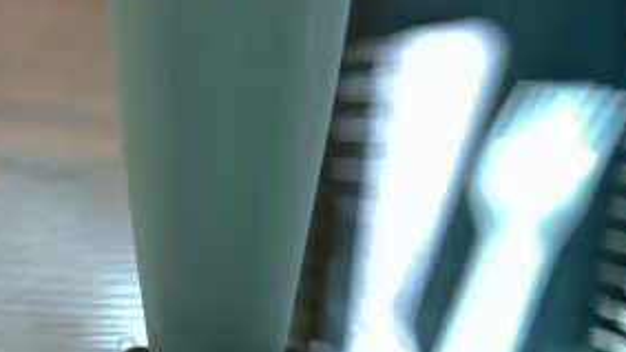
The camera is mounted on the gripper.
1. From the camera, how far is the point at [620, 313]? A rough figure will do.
28cm
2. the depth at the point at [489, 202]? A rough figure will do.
28cm
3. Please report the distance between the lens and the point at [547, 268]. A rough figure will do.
29cm
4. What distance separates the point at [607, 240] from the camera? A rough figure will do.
29cm
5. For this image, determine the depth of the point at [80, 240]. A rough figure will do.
26cm
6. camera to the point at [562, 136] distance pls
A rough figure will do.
28cm
